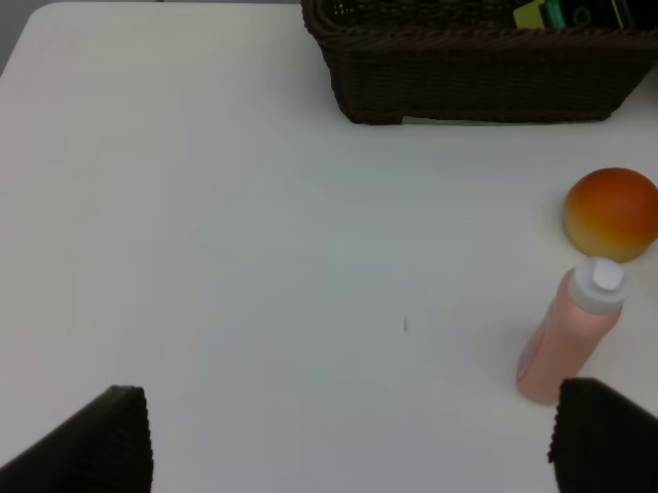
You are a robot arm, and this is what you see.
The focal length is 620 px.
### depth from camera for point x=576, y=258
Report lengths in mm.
460 mm

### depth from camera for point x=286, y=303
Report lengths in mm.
432 mm

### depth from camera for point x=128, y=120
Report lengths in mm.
549 mm

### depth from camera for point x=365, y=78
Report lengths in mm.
499 mm

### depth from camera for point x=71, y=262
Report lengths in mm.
451 mm

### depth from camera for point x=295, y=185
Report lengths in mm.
503 mm

